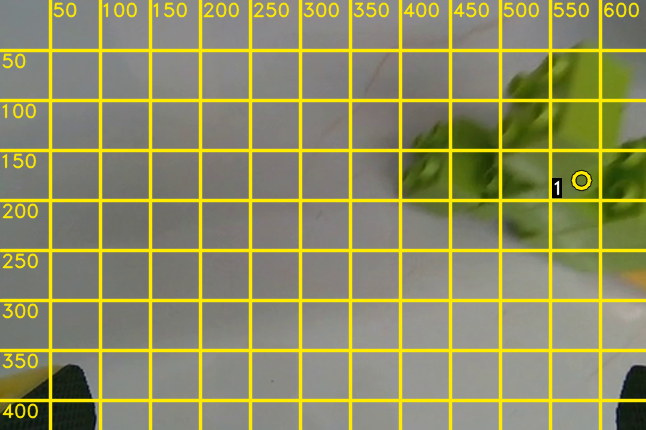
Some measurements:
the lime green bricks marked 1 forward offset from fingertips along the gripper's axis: 0.084 m
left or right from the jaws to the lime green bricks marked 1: right
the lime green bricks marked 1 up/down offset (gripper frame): up 0.002 m
